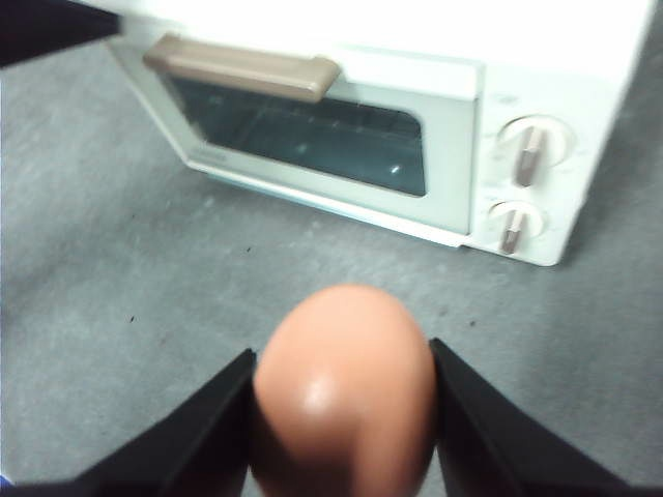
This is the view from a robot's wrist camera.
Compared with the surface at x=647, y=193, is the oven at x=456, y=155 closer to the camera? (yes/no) yes
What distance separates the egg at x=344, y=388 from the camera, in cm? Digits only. 8.7
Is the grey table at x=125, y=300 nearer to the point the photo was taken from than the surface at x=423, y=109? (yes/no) no
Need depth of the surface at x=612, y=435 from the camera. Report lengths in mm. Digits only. 311
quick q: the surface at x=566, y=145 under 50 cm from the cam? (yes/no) yes
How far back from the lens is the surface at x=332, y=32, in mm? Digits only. 256
